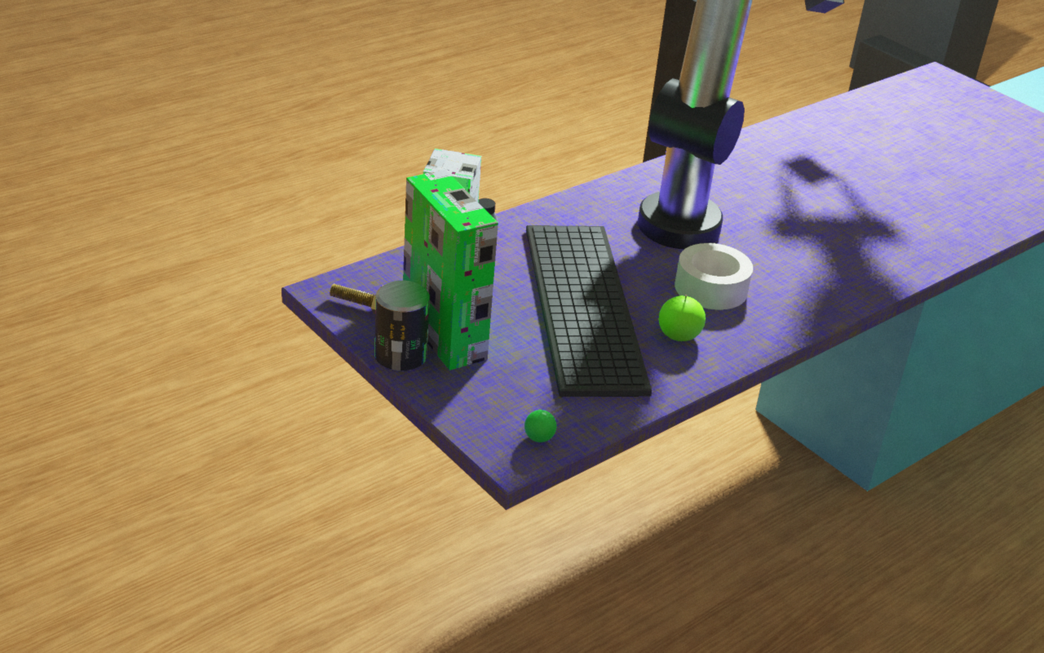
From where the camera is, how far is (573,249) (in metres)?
2.181

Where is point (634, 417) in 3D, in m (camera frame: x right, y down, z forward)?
(0.154, 0.125, 1.874)

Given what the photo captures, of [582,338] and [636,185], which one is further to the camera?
[636,185]

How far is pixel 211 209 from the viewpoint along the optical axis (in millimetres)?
3607

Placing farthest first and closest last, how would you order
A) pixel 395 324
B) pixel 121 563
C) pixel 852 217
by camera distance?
pixel 121 563 → pixel 852 217 → pixel 395 324

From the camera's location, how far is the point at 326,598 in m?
2.533

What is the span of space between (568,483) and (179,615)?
0.829 meters

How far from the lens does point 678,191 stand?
2.210 meters

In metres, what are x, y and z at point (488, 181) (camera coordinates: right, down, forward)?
(-0.093, -0.407, 3.840)

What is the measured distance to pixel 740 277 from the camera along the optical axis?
6.872 ft

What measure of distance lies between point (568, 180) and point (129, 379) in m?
1.426

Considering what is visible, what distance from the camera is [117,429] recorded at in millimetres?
2870

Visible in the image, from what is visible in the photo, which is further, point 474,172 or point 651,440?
point 651,440

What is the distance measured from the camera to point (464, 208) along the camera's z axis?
6.046 feet

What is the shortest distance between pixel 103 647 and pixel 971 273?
1626 mm

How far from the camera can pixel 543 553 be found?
2673 mm

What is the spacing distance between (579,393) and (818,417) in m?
1.184
